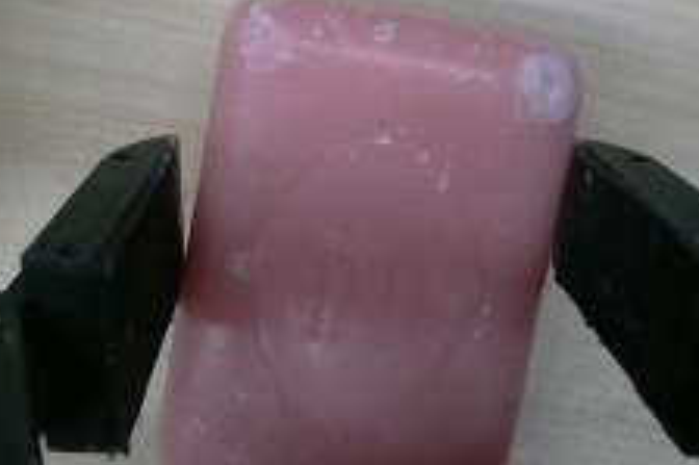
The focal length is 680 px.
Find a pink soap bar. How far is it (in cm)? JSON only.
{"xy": [391, 132], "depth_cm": 8.2}
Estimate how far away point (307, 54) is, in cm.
8.2
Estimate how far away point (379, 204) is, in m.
0.083
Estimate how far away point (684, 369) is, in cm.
7.0
